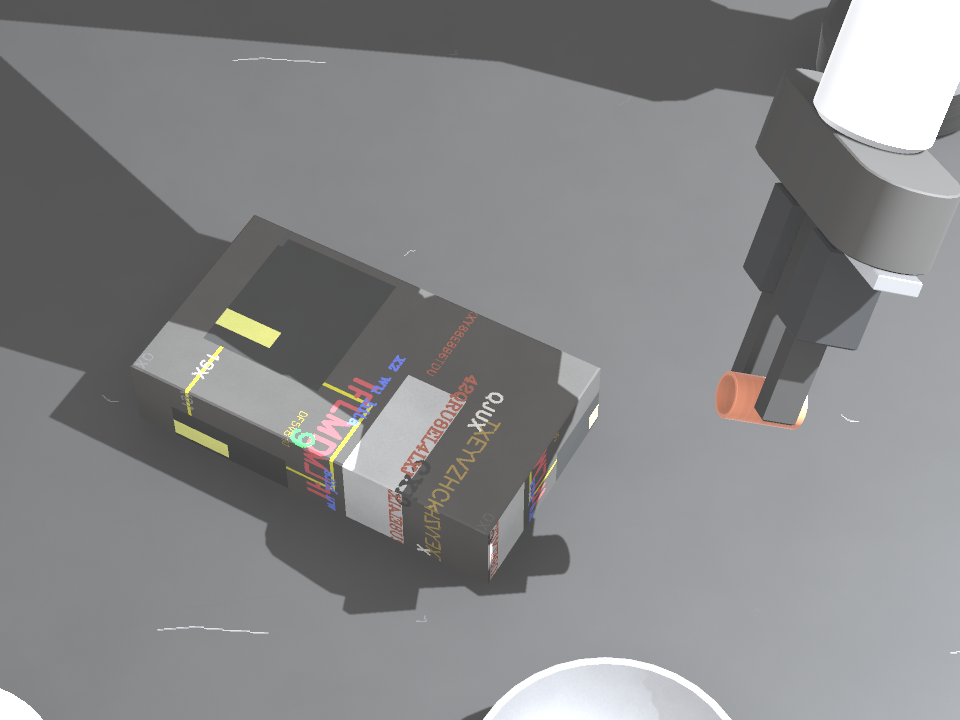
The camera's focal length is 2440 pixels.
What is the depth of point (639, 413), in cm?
107.8
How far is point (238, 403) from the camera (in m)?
1.03
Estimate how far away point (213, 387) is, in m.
1.04
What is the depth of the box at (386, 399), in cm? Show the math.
Physical size ≈ 18.0 cm
Edge pixels: (183, 302), (555, 481)
Apparent size = sqrt((555 - 183)^2 + (481 - 302)^2) = 413 px
Depth = focal length * physical size / apparent size = 2440 * 18.0 / 413 = 106.3 cm
